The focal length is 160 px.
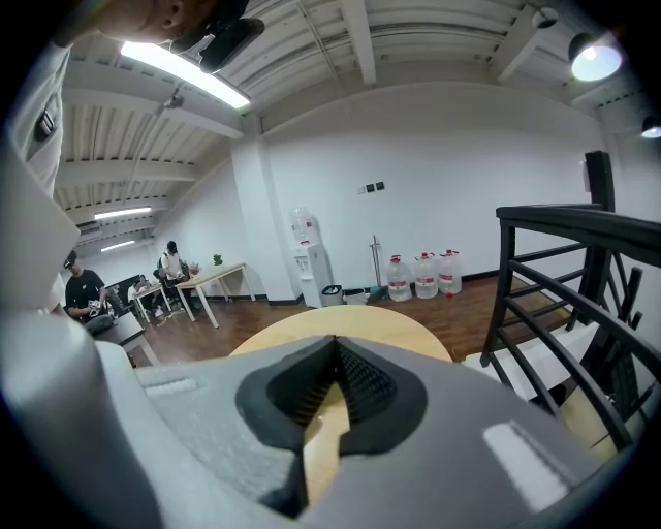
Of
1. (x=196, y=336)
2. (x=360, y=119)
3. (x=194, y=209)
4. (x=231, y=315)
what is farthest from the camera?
(x=194, y=209)

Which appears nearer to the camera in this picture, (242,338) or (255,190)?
(242,338)

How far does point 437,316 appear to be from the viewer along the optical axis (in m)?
1.329

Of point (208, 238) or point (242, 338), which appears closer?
point (242, 338)

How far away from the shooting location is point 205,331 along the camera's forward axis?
5.969 ft

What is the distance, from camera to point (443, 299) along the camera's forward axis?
60.89 inches

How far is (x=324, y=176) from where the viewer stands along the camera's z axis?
67.94 inches

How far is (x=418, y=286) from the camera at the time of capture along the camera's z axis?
170.5 centimetres

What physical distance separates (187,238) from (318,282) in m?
3.393

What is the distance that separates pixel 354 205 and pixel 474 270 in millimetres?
1714

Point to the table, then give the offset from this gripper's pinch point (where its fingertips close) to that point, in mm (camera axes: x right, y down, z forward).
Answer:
[341, 322], offset (34, 149, 405)

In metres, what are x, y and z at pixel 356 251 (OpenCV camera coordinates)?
(0.287, -0.143, 1.910)

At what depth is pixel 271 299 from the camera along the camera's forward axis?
2.256 m

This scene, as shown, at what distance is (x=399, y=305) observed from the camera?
66.04 inches

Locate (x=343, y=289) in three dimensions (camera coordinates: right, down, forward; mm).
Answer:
(132, 354, 2063)

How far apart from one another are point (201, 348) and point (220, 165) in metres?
2.747

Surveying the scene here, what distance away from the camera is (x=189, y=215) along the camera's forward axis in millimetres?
2575

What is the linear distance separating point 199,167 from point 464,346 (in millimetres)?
4472
